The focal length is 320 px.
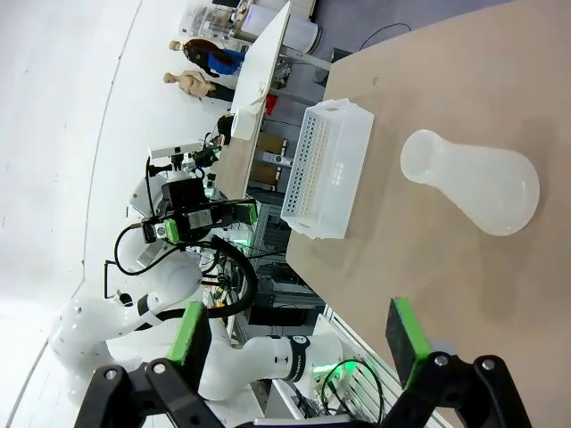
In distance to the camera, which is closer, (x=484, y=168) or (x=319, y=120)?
(x=484, y=168)

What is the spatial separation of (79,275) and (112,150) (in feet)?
5.881

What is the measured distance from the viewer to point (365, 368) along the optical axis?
2.336 feet

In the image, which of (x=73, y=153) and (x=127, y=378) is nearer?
(x=127, y=378)

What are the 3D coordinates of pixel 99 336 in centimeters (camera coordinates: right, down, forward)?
(-38.7, 24.7, 55.4)

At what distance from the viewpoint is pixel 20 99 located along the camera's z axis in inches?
115.52

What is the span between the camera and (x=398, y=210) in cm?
52.3

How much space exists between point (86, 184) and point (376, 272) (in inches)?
161.91

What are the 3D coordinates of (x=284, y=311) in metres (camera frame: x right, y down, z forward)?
(-0.026, 0.691, 2.284)

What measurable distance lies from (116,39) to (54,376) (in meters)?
3.873

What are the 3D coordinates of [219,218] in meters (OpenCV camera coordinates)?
(-0.090, 0.002, 0.418)

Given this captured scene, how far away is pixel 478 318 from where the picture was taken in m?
0.337

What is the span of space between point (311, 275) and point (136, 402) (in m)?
0.695

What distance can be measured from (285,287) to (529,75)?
209.9 centimetres

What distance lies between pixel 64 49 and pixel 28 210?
7.103 feet

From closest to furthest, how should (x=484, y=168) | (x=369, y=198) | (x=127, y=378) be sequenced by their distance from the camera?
(x=127, y=378)
(x=484, y=168)
(x=369, y=198)

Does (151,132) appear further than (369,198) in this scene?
Yes

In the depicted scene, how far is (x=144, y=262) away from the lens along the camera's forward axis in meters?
0.485

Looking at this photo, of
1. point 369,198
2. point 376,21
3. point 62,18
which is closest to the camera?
point 369,198

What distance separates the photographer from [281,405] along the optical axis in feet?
3.074

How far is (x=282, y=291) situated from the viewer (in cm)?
220.8

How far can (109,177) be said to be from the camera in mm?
3680

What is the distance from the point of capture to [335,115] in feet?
2.428
